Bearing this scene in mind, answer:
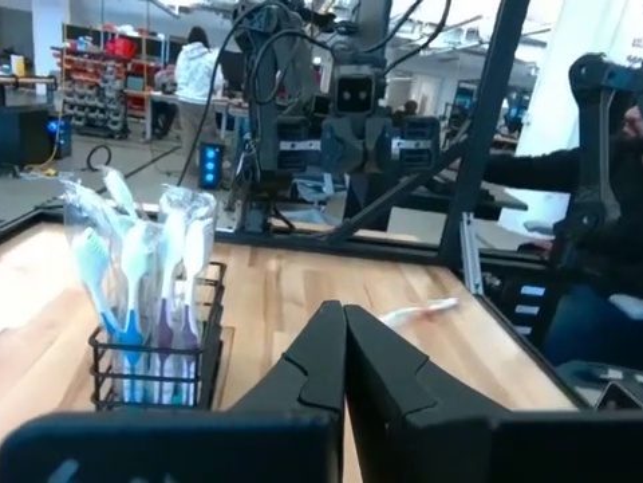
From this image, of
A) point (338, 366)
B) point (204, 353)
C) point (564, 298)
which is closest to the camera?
point (338, 366)

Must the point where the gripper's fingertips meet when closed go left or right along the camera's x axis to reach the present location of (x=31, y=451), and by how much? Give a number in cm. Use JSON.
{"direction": "left", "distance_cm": 2.9}

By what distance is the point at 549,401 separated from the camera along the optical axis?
45.2 cm

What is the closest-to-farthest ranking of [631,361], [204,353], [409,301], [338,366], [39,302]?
[338,366] < [204,353] < [39,302] < [409,301] < [631,361]

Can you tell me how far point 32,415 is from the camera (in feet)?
1.048

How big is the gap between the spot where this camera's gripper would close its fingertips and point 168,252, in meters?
0.159

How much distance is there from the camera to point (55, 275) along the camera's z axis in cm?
52.3

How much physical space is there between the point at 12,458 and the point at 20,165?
148.60 inches

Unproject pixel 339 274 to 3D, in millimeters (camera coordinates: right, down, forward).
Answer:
(27, 51, 674)

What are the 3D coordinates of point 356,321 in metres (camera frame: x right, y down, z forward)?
(0.008, 0.017, 0.094)

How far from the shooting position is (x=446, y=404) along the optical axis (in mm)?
60

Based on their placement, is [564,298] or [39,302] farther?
[564,298]

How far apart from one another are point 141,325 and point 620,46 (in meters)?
3.354

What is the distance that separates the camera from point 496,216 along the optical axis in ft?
3.507

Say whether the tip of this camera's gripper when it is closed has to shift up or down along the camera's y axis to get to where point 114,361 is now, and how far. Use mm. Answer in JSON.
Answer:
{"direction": "down", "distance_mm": 60}

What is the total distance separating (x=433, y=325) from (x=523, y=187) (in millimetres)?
867

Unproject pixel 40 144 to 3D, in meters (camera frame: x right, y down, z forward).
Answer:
(-2.147, -0.743, 3.202)

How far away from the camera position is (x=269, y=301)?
0.558 metres

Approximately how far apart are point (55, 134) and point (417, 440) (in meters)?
3.989

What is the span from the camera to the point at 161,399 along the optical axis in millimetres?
301

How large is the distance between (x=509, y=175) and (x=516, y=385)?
0.937 m

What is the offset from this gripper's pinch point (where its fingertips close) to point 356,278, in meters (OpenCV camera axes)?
(0.048, 0.036, 0.558)

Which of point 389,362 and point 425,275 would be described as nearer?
point 389,362

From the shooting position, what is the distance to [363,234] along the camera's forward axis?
844 millimetres

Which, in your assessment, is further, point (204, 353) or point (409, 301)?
point (409, 301)

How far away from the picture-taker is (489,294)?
78.6 centimetres

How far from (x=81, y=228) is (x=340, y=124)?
1.044 feet
